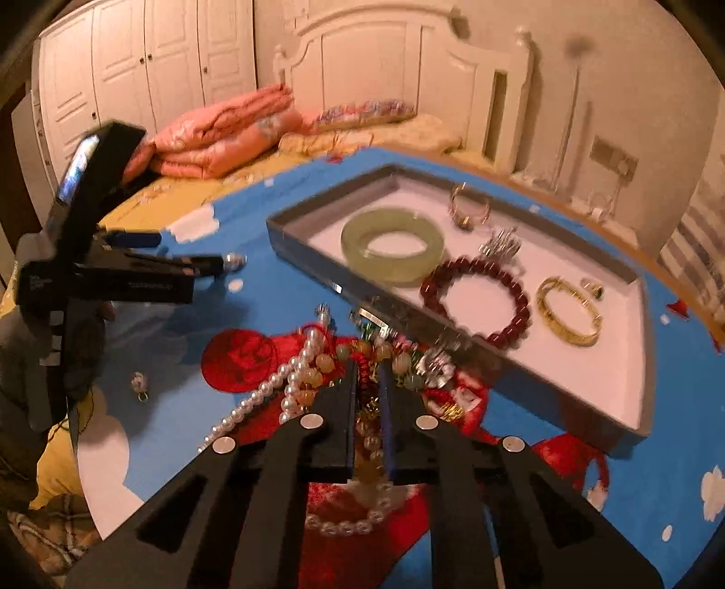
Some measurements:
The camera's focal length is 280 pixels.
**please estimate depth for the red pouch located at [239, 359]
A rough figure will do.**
154 mm

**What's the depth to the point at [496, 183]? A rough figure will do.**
336 mm

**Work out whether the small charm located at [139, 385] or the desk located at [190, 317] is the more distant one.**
the desk

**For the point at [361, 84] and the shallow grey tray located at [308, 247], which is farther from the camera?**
the point at [361, 84]

